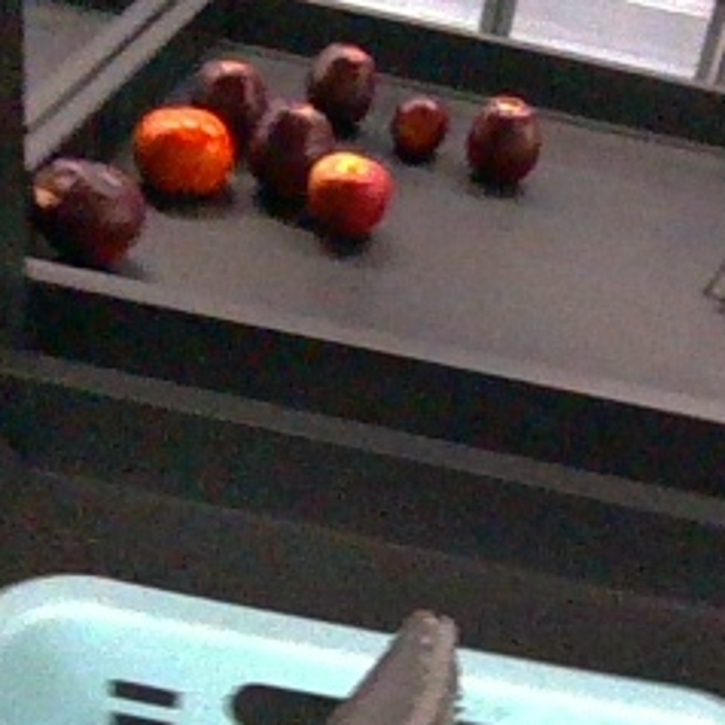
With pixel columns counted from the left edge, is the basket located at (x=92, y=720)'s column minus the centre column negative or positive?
negative
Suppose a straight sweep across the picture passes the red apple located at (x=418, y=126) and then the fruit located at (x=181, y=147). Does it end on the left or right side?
left
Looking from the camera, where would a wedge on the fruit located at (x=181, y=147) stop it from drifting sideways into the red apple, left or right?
right
